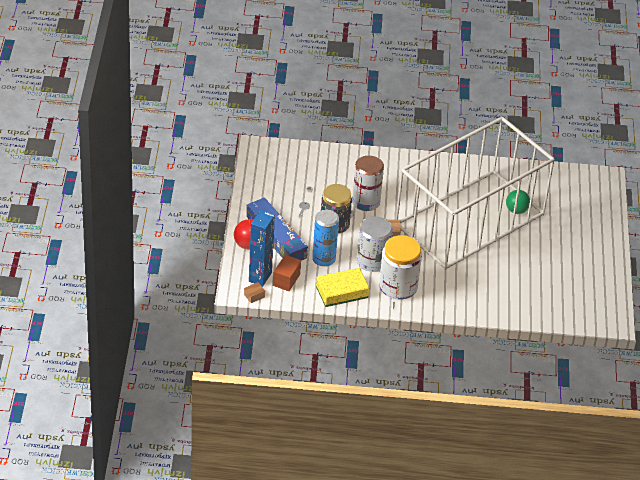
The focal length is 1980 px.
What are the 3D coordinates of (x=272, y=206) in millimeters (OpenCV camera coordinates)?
(-108, -76, 4505)

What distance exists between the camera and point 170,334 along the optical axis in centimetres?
518.2

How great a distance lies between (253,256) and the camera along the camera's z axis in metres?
4.326

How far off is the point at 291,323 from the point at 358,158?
2.747ft

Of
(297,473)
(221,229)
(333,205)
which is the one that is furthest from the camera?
(221,229)

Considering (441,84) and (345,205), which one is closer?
(345,205)

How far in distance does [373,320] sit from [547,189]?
1.755ft

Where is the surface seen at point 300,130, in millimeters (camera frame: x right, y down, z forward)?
(-57, -319, 5774)

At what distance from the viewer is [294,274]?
14.328 feet

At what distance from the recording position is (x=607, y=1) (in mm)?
6285

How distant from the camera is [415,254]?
430.1 cm

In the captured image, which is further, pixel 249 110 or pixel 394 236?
pixel 249 110

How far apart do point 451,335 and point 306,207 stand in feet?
2.747

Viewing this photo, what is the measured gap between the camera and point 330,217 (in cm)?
435.5

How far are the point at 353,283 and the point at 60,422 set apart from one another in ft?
3.297

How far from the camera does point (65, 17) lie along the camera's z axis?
6083mm

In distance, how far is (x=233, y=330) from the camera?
5203 millimetres
